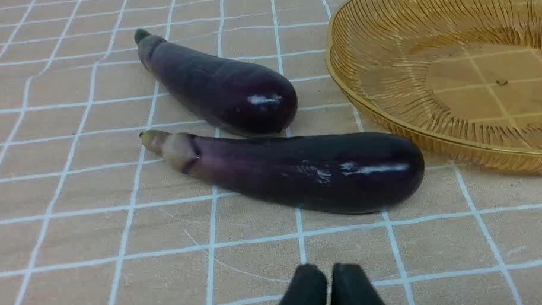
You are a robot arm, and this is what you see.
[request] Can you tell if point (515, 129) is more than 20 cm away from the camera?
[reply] yes
